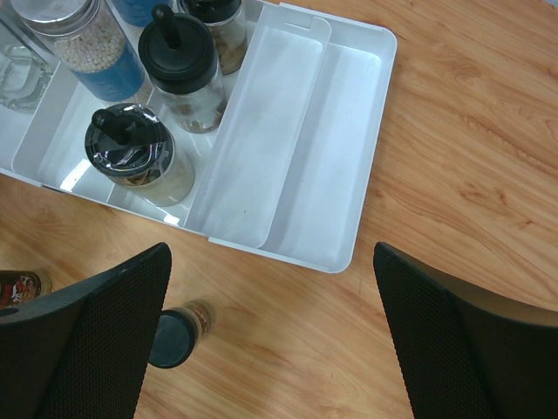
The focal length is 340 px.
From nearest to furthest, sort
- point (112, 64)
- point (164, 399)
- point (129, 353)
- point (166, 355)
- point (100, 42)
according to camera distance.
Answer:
point (129, 353), point (166, 355), point (100, 42), point (112, 64), point (164, 399)

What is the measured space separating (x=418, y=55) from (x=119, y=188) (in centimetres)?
37.7

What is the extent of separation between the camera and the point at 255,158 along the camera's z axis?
0.374 meters

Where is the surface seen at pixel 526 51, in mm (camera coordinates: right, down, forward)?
(310, -194, 412)

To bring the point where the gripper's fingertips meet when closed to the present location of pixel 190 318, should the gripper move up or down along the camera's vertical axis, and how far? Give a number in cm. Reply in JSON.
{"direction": "down", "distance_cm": 6.6}

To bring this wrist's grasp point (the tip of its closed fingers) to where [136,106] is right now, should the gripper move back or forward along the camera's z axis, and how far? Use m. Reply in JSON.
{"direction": "forward", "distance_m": 0.115}

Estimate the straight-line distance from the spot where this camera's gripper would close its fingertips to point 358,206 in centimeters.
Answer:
20.5

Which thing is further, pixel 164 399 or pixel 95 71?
pixel 164 399

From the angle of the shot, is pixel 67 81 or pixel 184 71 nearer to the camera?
pixel 184 71

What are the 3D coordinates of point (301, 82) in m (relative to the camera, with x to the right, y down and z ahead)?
(0.030, -0.146, 0.392)

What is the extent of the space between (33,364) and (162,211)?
11.95 inches

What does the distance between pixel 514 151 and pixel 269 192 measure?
28.9cm

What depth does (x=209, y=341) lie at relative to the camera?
1.121 feet

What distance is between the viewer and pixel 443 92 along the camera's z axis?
399 mm

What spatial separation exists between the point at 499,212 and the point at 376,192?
0.140 m

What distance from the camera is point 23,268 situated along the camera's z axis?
34.9 centimetres

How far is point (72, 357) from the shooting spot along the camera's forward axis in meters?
0.078

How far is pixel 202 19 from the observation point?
301mm

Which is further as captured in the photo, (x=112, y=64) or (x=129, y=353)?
(x=112, y=64)

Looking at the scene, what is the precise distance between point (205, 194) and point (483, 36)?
391 mm

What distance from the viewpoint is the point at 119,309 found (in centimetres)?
10.2

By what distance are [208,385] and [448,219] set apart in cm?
30.7

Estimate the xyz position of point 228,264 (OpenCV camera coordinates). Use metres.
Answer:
(-0.049, 0.059, 0.356)

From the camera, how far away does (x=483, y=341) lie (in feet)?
0.242

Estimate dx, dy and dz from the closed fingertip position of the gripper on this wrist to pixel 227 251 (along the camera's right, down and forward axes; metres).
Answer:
(-0.049, 0.026, 0.210)

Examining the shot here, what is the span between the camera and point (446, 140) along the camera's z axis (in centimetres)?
38.8

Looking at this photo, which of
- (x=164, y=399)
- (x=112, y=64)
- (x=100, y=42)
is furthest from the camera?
(x=164, y=399)
